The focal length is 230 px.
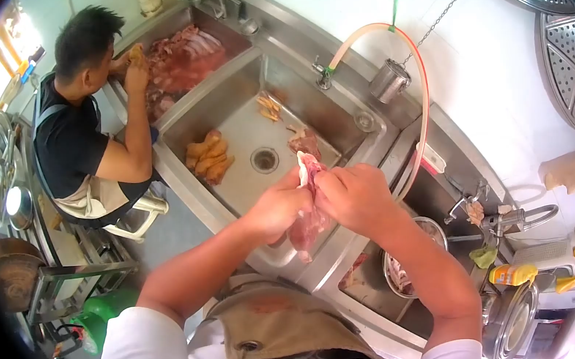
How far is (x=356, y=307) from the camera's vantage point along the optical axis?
55.9cm

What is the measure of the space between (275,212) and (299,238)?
0.079 m

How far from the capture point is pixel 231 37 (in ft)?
3.494

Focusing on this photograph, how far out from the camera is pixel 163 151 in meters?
0.602

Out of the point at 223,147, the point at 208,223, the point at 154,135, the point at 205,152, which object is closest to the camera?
the point at 208,223

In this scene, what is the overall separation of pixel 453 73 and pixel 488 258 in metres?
0.722

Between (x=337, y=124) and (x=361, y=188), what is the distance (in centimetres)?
67.5

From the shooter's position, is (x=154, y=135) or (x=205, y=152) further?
(x=205, y=152)

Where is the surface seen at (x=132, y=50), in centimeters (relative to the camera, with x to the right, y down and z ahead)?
(-59.9, -45.5, 58.8)

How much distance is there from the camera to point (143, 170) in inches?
22.07

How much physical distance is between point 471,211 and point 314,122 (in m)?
0.778

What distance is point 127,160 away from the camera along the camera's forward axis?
0.535 metres

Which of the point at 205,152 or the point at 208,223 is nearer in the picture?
the point at 208,223

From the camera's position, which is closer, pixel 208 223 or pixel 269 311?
pixel 269 311

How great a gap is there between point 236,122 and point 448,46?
0.882 m

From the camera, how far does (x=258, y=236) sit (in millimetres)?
270

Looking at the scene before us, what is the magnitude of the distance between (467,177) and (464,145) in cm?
19.6

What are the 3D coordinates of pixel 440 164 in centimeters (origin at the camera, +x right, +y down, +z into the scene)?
(54.3, -4.5, 67.4)

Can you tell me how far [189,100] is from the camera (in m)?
0.638

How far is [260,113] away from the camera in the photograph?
0.973 meters

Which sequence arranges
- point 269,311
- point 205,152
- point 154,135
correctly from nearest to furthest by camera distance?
point 269,311 < point 154,135 < point 205,152

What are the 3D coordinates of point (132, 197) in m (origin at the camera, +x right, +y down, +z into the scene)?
(-0.516, 0.070, 0.617)

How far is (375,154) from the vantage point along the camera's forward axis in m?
0.705
